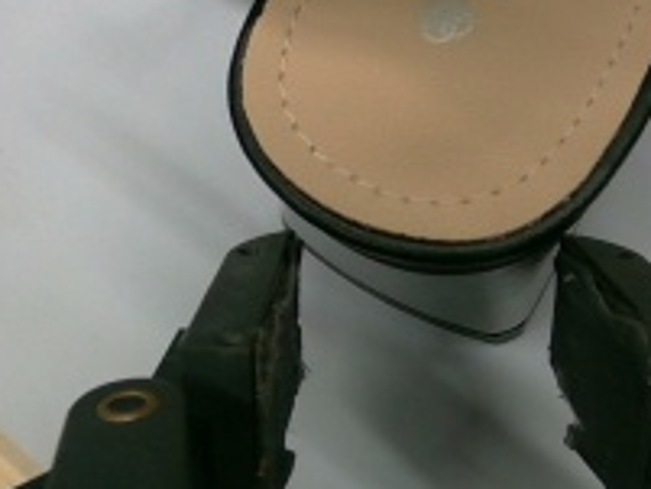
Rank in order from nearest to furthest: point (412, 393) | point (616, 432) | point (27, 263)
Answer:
1. point (616, 432)
2. point (412, 393)
3. point (27, 263)

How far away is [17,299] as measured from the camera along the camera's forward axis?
0.518 feet

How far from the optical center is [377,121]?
0.116m

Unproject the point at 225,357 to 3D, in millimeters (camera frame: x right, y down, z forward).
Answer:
(-10, 12, 74)

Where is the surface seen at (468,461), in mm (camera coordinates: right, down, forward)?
(27, 42, 133)

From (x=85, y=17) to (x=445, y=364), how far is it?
4.79 inches

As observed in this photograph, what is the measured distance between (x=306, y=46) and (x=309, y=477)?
8.1cm

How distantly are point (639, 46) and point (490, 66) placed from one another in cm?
2.5

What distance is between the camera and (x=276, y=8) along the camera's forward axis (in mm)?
128

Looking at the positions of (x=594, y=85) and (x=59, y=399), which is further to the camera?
(x=59, y=399)

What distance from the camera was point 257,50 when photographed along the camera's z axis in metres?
0.125

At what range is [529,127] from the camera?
11.2cm

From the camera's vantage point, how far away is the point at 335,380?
140 millimetres

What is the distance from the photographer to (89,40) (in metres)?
0.175

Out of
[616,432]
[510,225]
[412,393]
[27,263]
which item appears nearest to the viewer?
[616,432]

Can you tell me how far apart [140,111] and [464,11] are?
0.082 metres

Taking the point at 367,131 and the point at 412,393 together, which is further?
the point at 412,393

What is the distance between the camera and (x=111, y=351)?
0.152 m

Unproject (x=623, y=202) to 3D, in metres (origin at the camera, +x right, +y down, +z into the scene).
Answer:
(0.061, -0.009, 0.141)

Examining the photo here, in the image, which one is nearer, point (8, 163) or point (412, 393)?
point (412, 393)

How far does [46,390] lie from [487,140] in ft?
0.344

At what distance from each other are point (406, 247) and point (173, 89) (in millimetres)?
86

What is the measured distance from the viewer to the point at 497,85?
116 mm
